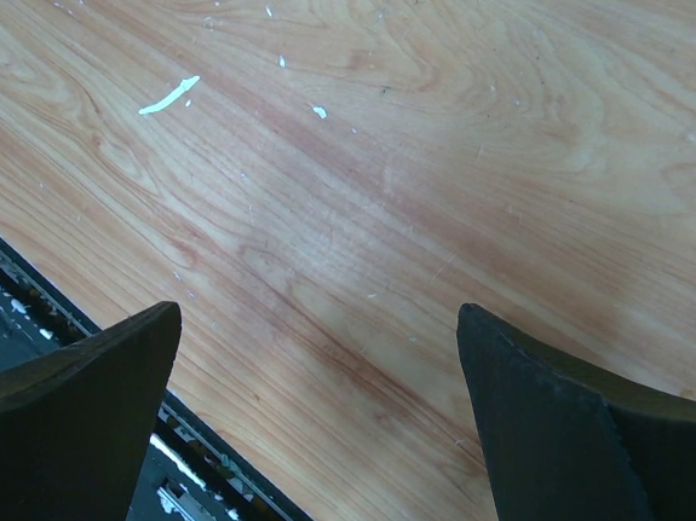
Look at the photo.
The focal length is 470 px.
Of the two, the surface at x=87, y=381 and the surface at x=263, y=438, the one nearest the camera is the surface at x=87, y=381.
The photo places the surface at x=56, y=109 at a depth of 221 millimetres.
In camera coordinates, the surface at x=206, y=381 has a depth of 201 millimetres.
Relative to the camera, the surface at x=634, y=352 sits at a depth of 148 millimetres.
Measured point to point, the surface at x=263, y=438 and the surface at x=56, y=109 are 183 millimetres apart.
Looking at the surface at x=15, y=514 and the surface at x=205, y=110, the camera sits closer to the surface at x=15, y=514.
